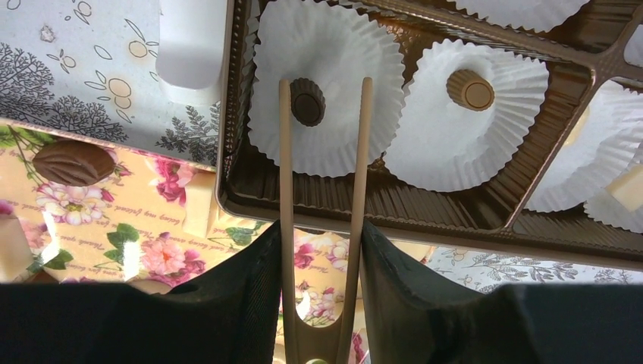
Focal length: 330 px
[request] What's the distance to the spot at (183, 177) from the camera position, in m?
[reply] About 0.199 m from the camera.
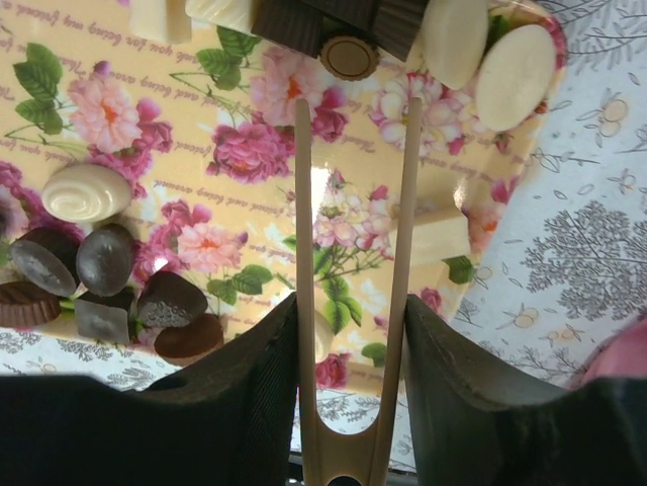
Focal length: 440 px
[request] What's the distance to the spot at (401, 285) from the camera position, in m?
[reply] About 0.129 m from the camera.
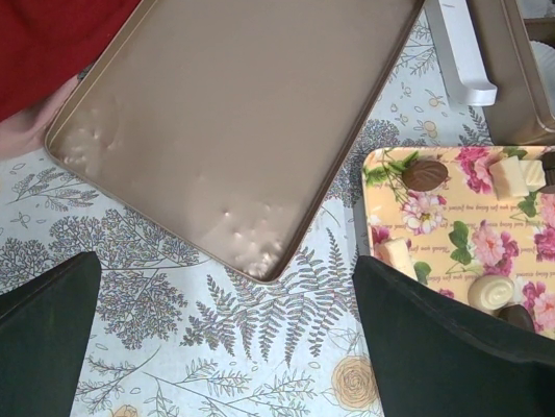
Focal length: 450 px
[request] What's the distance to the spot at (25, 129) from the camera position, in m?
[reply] About 0.309 m from the camera.
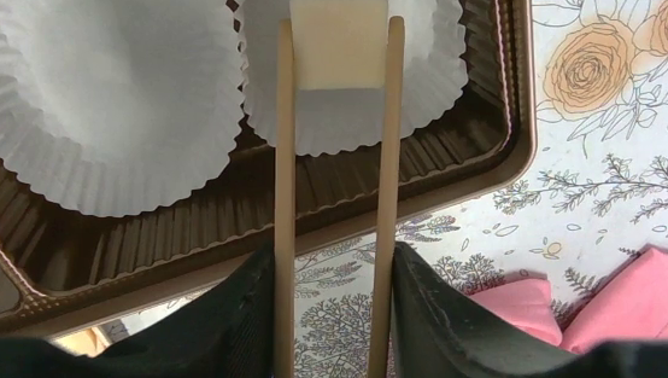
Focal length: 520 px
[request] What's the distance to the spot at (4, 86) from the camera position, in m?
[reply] About 0.160 m from the camera.
